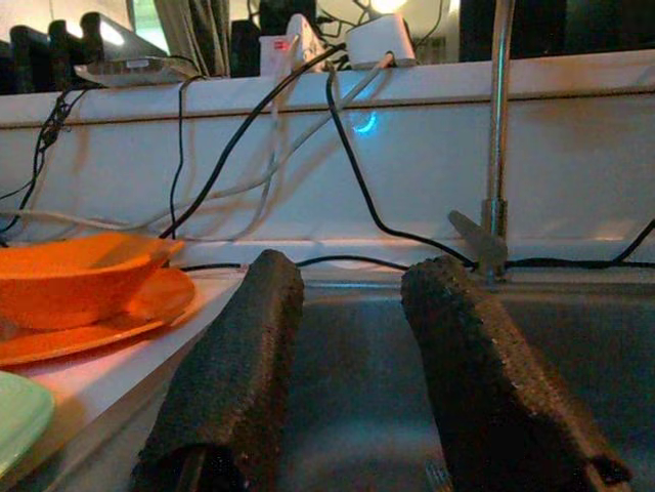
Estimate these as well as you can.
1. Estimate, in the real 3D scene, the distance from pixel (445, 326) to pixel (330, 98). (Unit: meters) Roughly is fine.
0.37 m.
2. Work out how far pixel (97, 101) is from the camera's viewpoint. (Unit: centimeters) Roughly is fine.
52 cm.
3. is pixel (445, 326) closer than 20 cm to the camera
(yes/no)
Yes.
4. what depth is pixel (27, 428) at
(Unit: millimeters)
181 mm.
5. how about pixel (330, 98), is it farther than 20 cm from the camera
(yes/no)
Yes.
